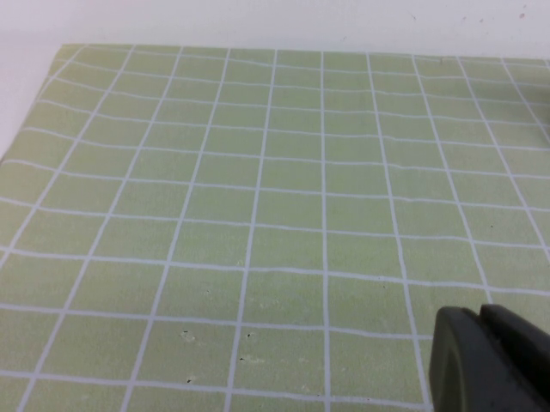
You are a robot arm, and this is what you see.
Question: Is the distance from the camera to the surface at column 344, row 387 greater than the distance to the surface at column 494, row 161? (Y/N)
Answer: N

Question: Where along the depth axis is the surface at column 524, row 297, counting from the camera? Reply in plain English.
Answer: Looks like 0.314 m.

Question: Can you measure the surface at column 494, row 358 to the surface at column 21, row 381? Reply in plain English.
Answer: Best guess: 0.244 m.

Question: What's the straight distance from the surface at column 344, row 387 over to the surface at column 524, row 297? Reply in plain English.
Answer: Just about 0.131 m.

